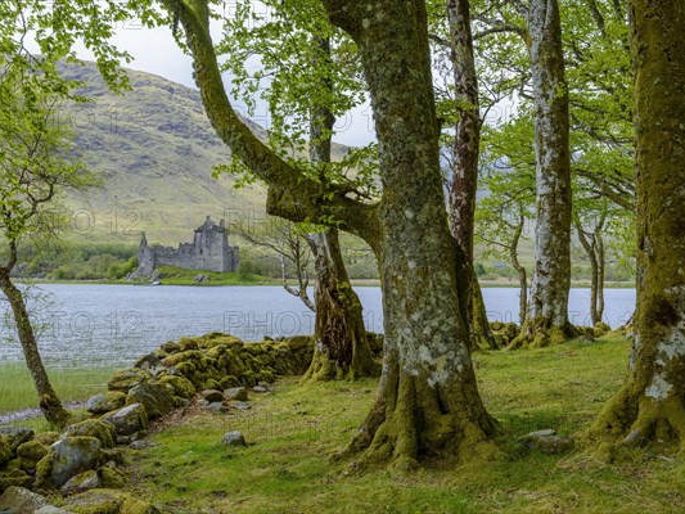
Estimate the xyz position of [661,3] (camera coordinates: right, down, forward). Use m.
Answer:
(3.11, -2.48, 5.35)

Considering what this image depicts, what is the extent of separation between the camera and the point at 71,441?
7.00 m

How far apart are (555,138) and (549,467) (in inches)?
377

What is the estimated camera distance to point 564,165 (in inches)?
504

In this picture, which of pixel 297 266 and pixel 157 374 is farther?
pixel 297 266

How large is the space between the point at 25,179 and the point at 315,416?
356 inches

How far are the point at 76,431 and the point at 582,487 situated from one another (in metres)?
7.10

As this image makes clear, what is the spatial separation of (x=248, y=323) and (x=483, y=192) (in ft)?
74.9

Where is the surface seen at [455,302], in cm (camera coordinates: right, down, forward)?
(119, 48, 579)

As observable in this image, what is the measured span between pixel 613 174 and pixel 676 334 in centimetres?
1505

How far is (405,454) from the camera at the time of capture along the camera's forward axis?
5.47 metres

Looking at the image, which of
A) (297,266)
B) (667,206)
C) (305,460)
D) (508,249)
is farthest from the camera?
(508,249)

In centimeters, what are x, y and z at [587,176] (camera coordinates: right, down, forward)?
(846, -277, 1891)

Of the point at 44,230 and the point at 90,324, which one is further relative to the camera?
the point at 90,324

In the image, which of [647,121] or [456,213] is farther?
[456,213]

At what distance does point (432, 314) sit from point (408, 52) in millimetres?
2801

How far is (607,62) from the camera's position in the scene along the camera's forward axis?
1249 centimetres

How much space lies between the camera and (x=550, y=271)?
1287 cm

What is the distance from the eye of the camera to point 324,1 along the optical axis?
6.17 metres

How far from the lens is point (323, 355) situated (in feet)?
46.8

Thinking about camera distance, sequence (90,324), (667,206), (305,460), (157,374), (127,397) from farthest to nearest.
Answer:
(90,324) > (157,374) > (127,397) > (305,460) > (667,206)

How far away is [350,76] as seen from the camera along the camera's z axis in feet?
37.6

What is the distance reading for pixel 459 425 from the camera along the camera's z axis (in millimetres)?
5583
